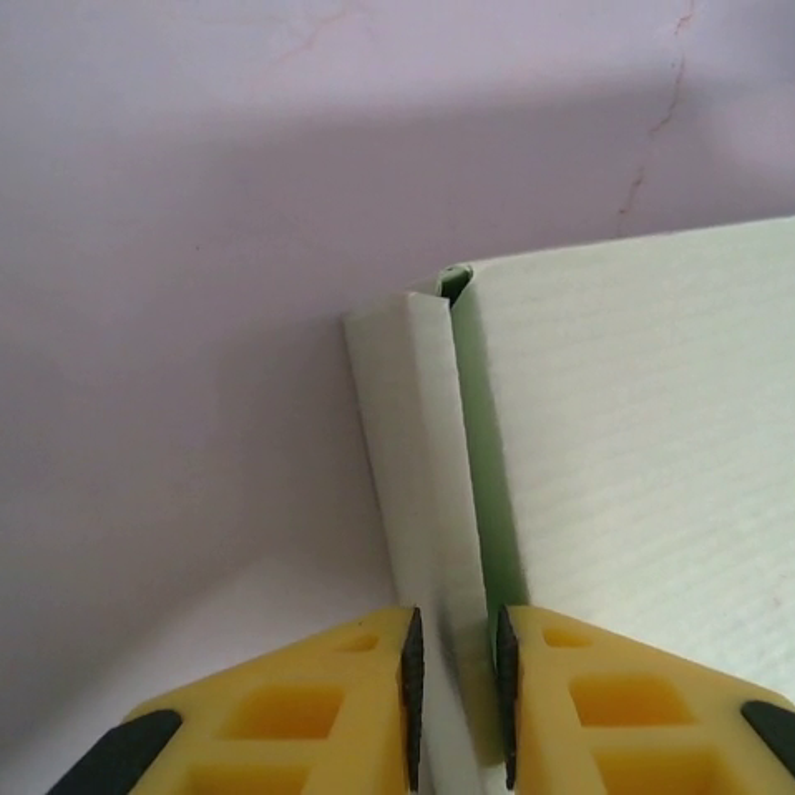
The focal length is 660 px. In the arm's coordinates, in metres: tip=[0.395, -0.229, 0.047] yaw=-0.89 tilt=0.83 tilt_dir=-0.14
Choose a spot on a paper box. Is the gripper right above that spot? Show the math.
Paper box: at (716, 497)
Where the gripper would land: (459, 638)
Offset right in the picture ≈ 0.041 m
Offset up in the picture ≈ 0.018 m
Picture right, in the arm's axes = (cos(yaw), sin(yaw)) = (cos(-0.89), sin(-0.89)) = (0.629, -0.777)
Picture up, in the arm's axes = (-sin(yaw), cos(yaw)) = (0.777, 0.629)
Move = offset right * picture right + offset up * picture up = 0.041 * (0.629, -0.777) + 0.018 * (0.777, 0.629) = (0.040, -0.021) m
Goal = tip + move = (0.395, -0.229) + (0.040, -0.021) = (0.435, -0.250) m
Distance to move = sqrt(0.040^2 + (-0.021)^2) = 0.045 m
Lined up (within 0.02 m)? 0.045 >= 0.02, so no
